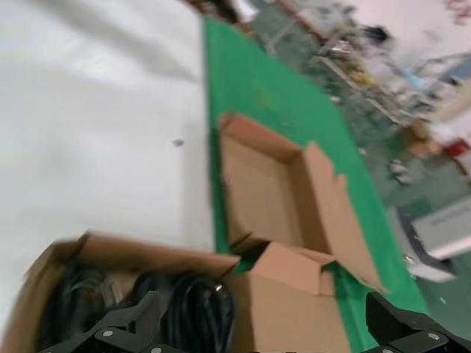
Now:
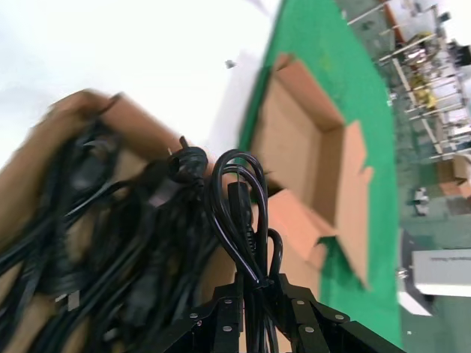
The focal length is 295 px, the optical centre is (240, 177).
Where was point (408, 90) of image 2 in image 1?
[345, 78]
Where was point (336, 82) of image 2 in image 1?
[279, 111]
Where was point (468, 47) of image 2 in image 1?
[380, 28]
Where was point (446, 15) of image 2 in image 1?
[350, 8]
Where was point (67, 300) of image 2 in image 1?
out of view
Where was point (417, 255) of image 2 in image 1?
[418, 225]
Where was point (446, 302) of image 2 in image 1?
[465, 256]
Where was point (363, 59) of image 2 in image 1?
[295, 79]
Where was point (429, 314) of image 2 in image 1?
[453, 276]
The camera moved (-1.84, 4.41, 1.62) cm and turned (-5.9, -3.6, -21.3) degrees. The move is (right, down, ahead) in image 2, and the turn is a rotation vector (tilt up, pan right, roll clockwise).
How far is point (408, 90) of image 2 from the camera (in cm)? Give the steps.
Match in image 1: (345, 78)
Lens distortion: small
With the camera's turn undone = (345, 78) rotated by (5.9, 3.6, 21.3) degrees = (407, 92)
Shift in y = 92 - 90 = 2 px, too small to triangulate
Depth ≈ 424.4 cm
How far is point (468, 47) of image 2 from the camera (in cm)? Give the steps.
Match in image 1: (380, 28)
Lens distortion: small
With the camera's turn undone = (380, 28) rotated by (5.9, 3.6, 21.3) degrees = (466, 54)
Shift in y = 54 - 47 = 7 px, too small to triangulate
Depth ≈ 365.6 cm
